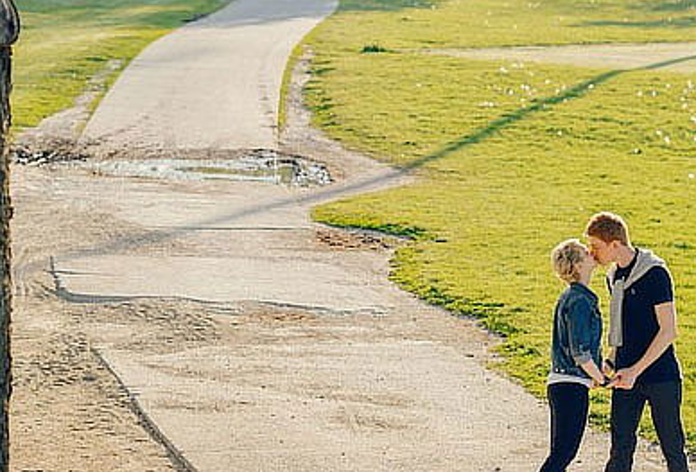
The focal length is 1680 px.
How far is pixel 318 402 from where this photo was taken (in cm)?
1021

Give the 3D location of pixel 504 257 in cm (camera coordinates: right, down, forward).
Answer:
(144, 20, 1546)

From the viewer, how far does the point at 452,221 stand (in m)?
17.4

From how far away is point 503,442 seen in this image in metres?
9.42

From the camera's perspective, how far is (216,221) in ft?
55.0

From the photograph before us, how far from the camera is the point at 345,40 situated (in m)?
37.5

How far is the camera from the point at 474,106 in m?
26.7

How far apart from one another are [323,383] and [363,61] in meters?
22.3

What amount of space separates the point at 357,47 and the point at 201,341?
24.7 m

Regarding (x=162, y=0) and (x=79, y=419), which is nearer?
(x=79, y=419)

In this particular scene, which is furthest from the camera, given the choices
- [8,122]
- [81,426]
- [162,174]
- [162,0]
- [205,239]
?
[162,0]

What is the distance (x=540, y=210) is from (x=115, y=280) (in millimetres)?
6042

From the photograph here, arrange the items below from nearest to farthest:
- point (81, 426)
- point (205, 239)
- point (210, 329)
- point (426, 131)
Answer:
point (81, 426), point (210, 329), point (205, 239), point (426, 131)

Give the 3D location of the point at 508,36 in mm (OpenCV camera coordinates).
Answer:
(3818, -4736, 40151)

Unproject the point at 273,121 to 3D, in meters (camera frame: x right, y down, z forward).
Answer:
(-1.09, -1.68, 24.62)

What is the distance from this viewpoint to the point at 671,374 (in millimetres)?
7833

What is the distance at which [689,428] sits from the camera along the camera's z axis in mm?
9806

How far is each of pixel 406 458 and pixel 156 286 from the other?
15.9 feet

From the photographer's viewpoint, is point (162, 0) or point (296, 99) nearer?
point (296, 99)

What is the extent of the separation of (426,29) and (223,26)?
525 cm

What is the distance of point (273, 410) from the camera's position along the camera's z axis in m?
9.98

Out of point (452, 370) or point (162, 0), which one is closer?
point (452, 370)

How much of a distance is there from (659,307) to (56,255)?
798 cm
